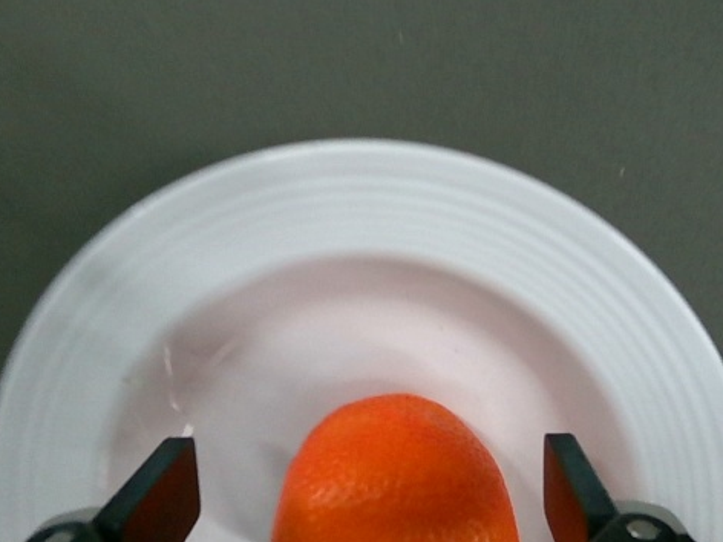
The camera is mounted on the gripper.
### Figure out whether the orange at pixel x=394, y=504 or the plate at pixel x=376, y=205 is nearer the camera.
The orange.

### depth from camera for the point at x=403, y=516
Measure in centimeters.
13.3 cm.

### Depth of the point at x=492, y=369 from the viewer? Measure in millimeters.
180 mm.

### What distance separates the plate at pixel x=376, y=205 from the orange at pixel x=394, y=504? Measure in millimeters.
75 mm.

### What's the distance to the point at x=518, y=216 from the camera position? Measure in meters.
0.156 m.

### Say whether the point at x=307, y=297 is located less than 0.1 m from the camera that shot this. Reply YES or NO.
NO.

